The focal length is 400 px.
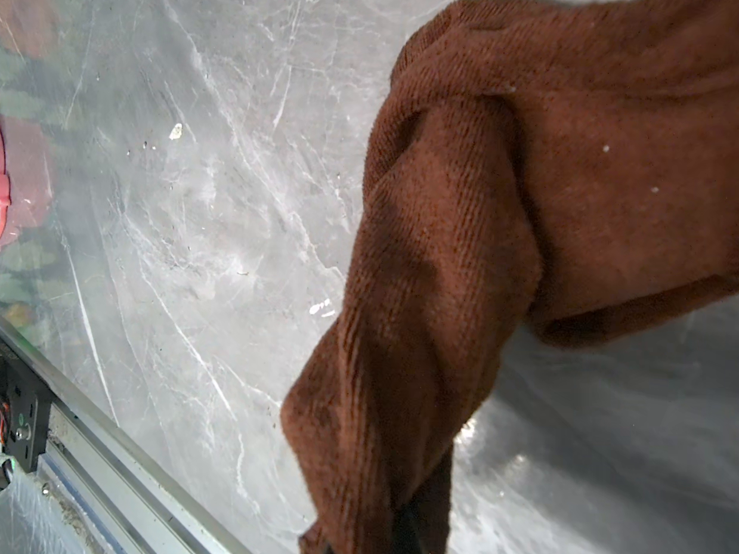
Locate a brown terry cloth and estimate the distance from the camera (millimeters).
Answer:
(577, 178), 106 millimeters

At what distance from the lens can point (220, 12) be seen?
21.9 cm

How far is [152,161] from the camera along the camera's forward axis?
256mm

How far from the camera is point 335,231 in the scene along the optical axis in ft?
0.569

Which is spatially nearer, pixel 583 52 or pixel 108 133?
pixel 583 52

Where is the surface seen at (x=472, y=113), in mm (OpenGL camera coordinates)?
(27, 40, -107)

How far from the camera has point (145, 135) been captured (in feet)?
0.855

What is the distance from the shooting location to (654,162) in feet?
0.316

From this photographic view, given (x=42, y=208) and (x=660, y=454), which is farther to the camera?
(x=42, y=208)

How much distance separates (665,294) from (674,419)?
3.2cm

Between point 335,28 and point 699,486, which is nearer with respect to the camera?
point 699,486

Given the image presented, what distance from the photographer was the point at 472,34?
12.2cm

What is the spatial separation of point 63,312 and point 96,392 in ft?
0.271

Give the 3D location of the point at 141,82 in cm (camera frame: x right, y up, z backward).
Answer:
(-15.3, 12.1, -26.3)

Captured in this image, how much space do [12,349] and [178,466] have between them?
0.296 meters

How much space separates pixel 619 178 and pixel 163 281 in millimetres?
241

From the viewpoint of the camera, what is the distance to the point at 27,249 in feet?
1.249

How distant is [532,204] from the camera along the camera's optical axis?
0.368ft
